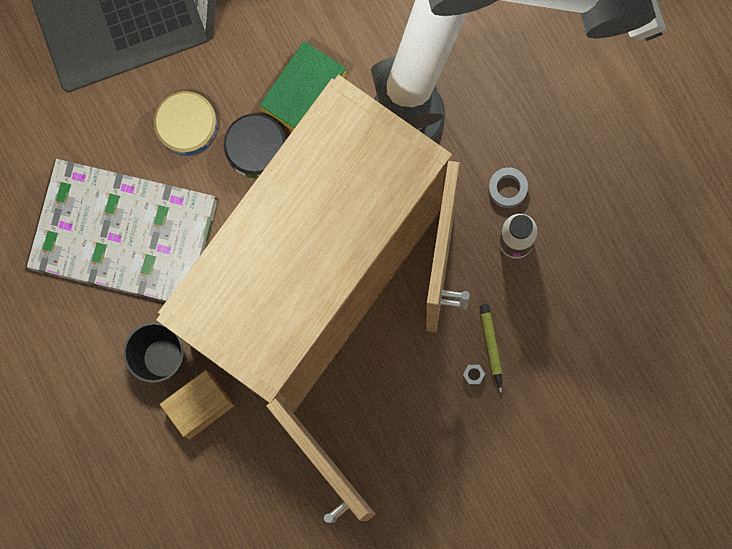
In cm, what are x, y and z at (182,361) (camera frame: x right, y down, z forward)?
(-24.4, 11.6, 232.6)

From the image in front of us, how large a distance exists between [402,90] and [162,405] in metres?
0.523

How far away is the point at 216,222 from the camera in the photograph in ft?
7.865

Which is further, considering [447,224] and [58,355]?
[58,355]

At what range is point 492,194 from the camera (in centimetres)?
237.1

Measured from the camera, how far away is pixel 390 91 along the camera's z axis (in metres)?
2.214

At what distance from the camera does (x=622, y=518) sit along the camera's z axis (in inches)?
91.47

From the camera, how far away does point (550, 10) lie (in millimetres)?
2424

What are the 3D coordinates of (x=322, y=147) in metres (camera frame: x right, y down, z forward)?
(-0.053, -0.152, 2.092)

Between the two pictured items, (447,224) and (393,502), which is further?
(393,502)

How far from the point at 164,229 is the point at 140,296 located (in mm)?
98

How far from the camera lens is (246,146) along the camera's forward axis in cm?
237.5

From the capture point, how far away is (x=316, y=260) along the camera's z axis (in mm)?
2073

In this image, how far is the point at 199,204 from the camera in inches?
93.24

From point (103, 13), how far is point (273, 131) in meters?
0.297

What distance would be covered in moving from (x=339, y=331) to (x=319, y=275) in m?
0.294

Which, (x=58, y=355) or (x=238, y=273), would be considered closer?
(x=238, y=273)
